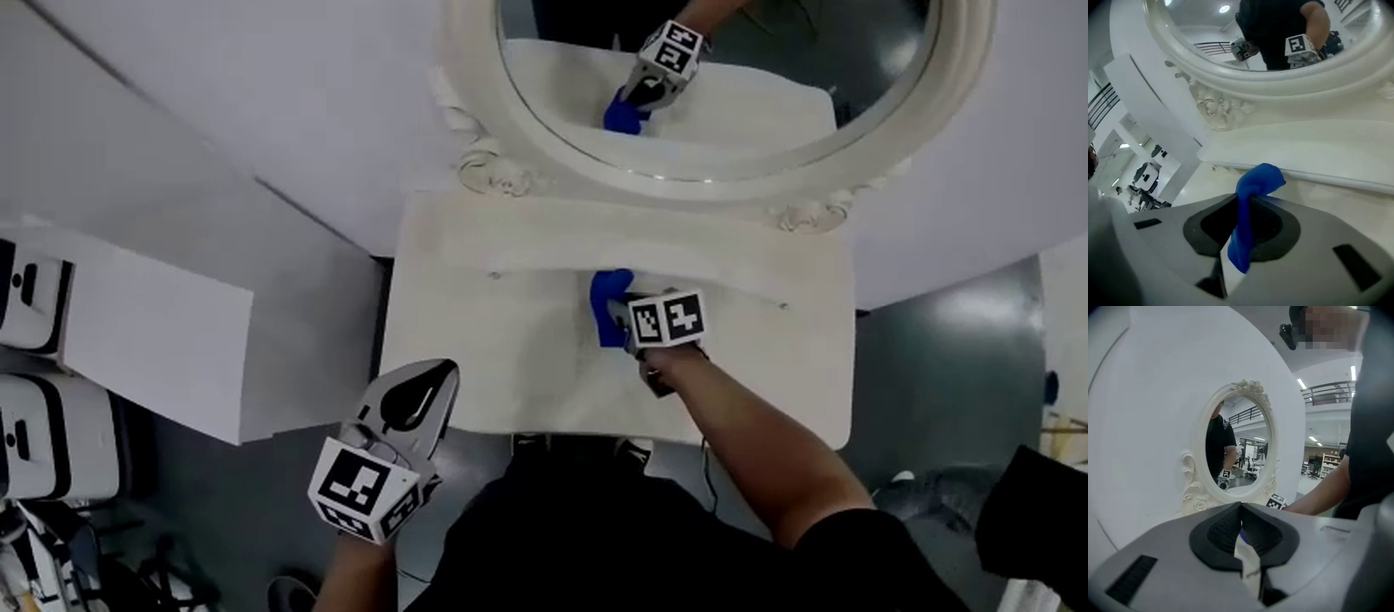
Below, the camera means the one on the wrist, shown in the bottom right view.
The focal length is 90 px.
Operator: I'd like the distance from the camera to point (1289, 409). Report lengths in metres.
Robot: 0.734 metres
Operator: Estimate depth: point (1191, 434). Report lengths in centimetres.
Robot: 33.5 centimetres
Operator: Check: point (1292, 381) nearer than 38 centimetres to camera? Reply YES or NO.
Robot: NO
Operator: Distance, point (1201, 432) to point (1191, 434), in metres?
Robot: 0.053 metres
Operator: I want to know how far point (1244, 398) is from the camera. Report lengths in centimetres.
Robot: 45.4 centimetres
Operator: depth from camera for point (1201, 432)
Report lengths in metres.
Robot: 0.326 metres
